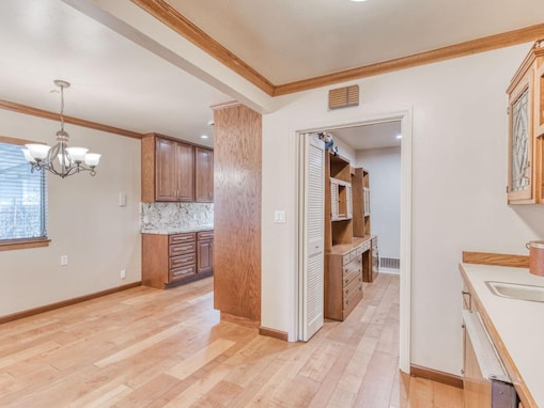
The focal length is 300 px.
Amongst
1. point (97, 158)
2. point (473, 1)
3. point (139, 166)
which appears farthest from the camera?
point (139, 166)

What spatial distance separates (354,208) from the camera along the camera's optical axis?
16.4 ft

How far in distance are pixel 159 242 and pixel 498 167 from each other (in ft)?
13.8

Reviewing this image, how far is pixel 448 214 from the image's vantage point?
2.16 m

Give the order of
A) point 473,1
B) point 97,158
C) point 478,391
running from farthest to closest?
1. point 97,158
2. point 473,1
3. point 478,391

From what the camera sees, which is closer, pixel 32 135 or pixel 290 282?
pixel 290 282

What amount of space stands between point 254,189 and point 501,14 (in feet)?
7.14

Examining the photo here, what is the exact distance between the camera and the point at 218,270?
3.31m

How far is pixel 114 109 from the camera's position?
349 centimetres

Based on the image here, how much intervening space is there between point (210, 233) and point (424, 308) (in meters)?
3.78

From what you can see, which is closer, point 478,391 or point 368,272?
point 478,391

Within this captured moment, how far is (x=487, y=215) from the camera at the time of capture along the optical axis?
2056mm

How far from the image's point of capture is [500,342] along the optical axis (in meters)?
0.95

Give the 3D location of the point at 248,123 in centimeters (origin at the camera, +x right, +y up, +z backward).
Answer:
(-24, 82, -311)

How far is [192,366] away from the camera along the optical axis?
2.37 metres

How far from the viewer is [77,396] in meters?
1.96

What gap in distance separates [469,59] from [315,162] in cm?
145

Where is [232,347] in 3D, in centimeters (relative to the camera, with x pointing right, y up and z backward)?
(-36, -130, -270)

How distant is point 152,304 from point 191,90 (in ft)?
8.85

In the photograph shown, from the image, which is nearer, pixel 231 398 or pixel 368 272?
pixel 231 398

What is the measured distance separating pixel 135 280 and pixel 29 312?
4.74 feet

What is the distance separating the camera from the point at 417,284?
2256mm

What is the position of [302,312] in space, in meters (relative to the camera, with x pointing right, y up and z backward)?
(0.29, -1.02, -2.83)
